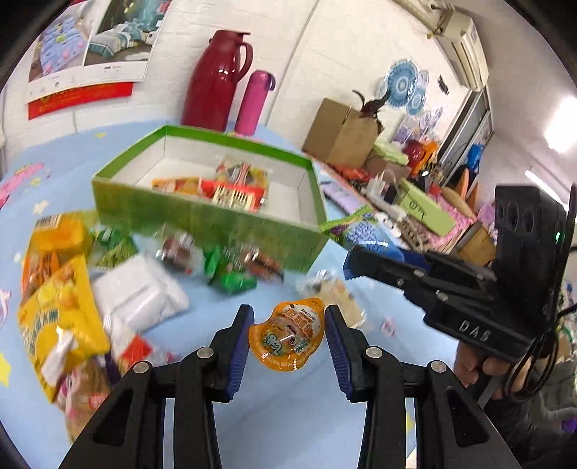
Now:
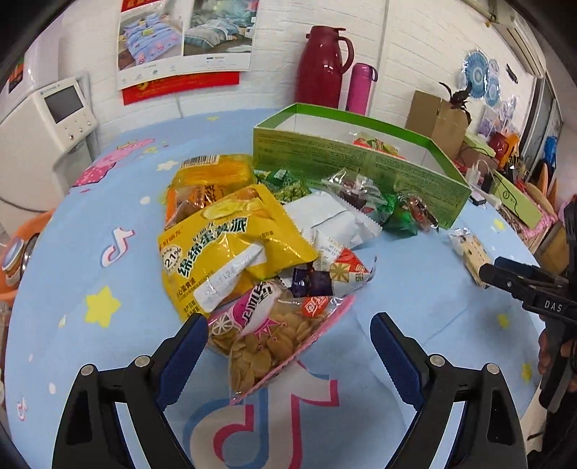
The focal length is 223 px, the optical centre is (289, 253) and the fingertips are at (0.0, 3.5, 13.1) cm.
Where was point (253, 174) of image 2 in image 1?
[88, 234]
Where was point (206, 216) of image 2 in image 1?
[38, 299]
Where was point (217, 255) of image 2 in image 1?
[45, 342]
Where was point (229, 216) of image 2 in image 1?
[49, 305]
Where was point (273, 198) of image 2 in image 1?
[87, 275]
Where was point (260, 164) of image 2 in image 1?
[101, 215]
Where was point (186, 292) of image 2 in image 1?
[38, 368]
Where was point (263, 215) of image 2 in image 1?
[69, 305]
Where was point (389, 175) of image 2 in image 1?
[223, 224]
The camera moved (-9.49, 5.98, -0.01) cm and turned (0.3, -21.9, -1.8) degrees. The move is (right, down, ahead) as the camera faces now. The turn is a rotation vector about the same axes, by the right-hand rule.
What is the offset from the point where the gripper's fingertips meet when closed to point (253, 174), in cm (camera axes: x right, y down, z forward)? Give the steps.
Match in image 1: (88, 234)
Lens distortion: significant, but it mostly cancels in the depth
With the camera's turn undone = (88, 234) rotated by (-0.3, 21.9, 1.8) degrees = (208, 235)
Shift in y = 235 - 174 = 61 px
Pixels from centre = 235 - 253 = -18 px
Depth = (focal length × move down - pixels from centre × move ahead) / shift = (223 × 5.98 - (-18) × (-0.01)) / 61 = (1333.54 - 0.18) / 61 = 1333.36 / 61 = 21.9 cm
Right of the camera ≈ -3.7 cm
Down from the camera ≈ -8.2 cm
Offset = (right, down, depth) - fingertips = (-3.7, -8.2, 21.9) - (0.0, 3.5, 13.1) = (-3.7, -11.7, 8.8) cm
If I closed now, would that point be between the fingertips? no
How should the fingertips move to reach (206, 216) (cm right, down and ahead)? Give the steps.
Match in image 1: (38, 299)
Lens distortion: too large to triangulate
Depth by eye ≈ 15.4 cm
Right of the camera ≈ -6.1 cm
Down from the camera ≈ -2.7 cm
Offset = (right, down, depth) - fingertips = (-6.1, -2.7, 15.4) - (0.0, 3.5, 13.1) = (-6.1, -6.2, 2.3) cm
If I closed now, would that point be between the fingertips? no
